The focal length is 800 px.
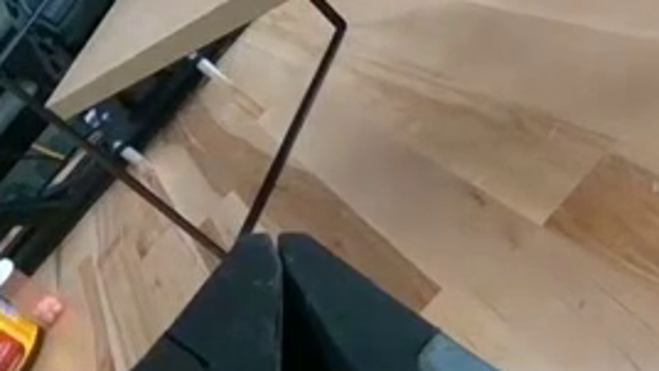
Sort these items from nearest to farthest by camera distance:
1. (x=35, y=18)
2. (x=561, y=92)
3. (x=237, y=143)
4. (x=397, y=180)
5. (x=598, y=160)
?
1. (x=598, y=160)
2. (x=561, y=92)
3. (x=397, y=180)
4. (x=237, y=143)
5. (x=35, y=18)

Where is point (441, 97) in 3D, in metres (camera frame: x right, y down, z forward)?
(0.057, -0.047, 0.430)

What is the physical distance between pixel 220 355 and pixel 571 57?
1.099 feet

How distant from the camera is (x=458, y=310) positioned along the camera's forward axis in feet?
1.080

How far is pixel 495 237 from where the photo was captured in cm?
34.0

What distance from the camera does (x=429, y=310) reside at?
340 millimetres

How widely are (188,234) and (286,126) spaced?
0.333 ft

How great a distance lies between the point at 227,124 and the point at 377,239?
0.256m

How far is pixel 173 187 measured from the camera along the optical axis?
2.015 ft

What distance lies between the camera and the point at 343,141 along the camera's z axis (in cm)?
47.6

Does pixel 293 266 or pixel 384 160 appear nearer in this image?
pixel 293 266

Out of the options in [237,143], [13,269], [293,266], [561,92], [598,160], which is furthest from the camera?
[13,269]

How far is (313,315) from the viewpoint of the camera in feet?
0.276

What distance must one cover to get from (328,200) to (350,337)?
0.370m

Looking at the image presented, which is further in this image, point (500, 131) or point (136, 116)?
point (136, 116)

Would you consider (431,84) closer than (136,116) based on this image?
Yes

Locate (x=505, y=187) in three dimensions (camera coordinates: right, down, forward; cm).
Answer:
(7.3, 0.0, 35.5)

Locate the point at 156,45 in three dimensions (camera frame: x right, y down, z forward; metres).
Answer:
(-0.072, -0.058, 0.326)

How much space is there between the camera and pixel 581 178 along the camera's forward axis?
329 millimetres

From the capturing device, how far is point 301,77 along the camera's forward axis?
1.870ft

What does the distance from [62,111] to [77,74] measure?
0.022 metres

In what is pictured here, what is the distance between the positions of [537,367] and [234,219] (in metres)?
0.258

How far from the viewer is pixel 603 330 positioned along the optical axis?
280mm
